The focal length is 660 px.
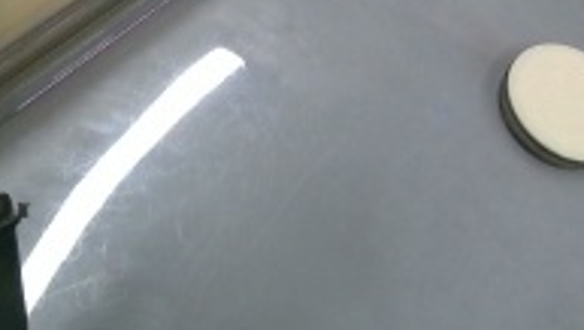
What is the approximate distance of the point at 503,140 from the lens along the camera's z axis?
0.17 metres

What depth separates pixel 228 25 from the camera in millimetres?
165

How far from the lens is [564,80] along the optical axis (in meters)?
0.18

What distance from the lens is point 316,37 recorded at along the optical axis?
0.17 m

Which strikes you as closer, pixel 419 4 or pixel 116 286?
pixel 116 286

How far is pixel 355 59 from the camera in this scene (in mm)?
170

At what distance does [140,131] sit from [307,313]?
55 mm

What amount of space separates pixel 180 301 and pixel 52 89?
56 mm

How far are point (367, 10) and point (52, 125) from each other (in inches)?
3.43

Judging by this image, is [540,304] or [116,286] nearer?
[116,286]

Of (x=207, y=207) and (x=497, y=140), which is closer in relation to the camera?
(x=207, y=207)

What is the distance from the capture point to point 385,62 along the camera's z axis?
0.17 meters

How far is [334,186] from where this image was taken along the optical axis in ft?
0.50

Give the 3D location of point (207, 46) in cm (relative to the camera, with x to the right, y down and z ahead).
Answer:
(-2.1, -2.9, 16.1)

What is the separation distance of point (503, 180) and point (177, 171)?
8.1cm

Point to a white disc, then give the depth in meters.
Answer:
[567, 101], 0.175 meters

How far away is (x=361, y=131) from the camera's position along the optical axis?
0.530 feet

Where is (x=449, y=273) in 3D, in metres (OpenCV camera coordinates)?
(0.036, 0.025, 0.152)
